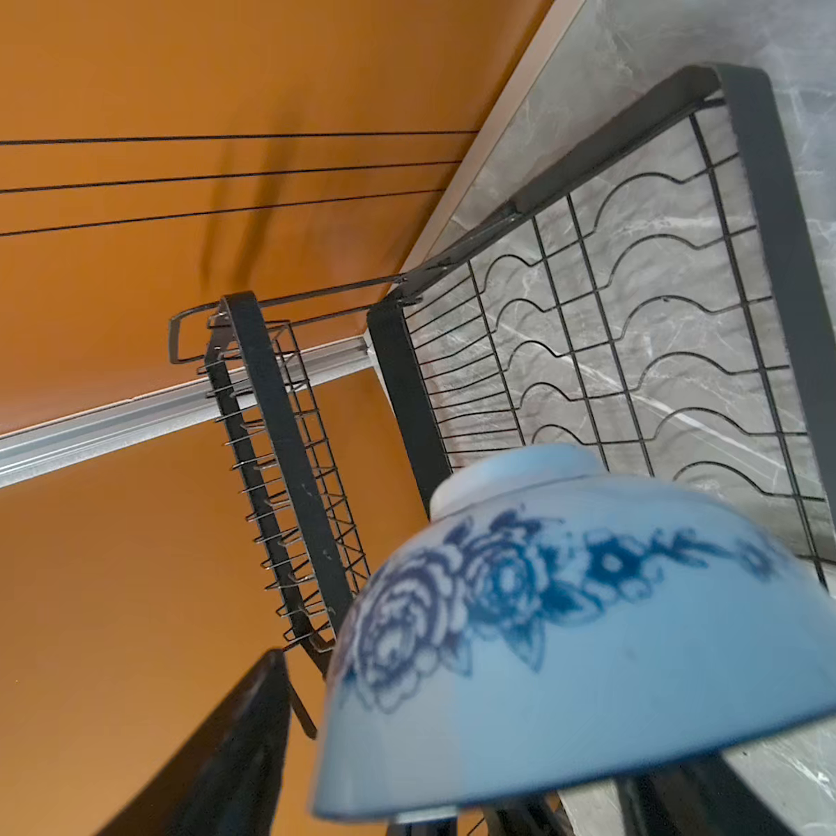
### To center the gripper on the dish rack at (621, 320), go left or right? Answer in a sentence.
Horizontally, the dish rack at (621, 320) is offset from the gripper to the right.

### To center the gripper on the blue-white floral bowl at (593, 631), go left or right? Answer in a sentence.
Horizontally, the blue-white floral bowl at (593, 631) is offset from the gripper to the right.

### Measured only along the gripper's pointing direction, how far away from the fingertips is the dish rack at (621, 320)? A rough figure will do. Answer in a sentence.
The axial distance from the jaws to the dish rack at (621, 320) is 25 cm.

